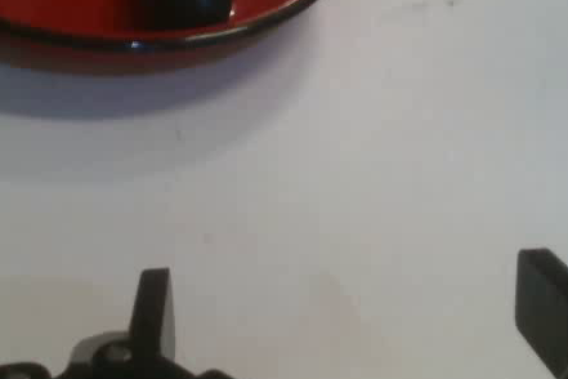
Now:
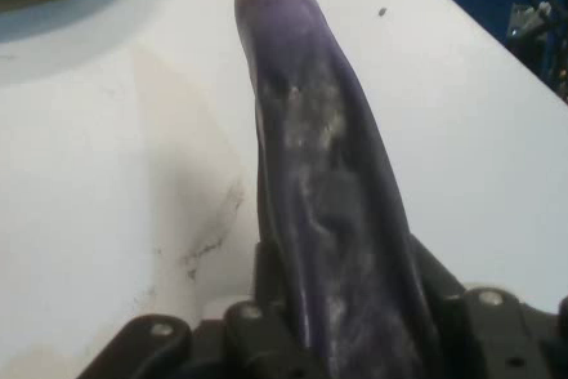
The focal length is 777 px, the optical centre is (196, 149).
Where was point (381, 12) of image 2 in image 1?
out of view
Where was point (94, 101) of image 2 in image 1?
out of view
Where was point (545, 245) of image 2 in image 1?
out of view
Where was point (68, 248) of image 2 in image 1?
out of view
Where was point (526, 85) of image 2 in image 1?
out of view
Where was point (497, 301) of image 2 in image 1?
out of view
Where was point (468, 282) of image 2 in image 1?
out of view
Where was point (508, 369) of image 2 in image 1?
on the gripper
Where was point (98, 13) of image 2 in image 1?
out of view
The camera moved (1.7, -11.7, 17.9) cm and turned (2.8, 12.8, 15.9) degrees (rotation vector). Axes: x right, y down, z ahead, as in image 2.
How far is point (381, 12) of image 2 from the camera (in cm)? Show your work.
Match in image 1: out of view, so can't triangulate
Estimated depth: about 39.6 cm
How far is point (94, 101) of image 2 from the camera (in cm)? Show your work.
Match in image 1: out of view, so can't triangulate
Estimated depth: about 31.4 cm
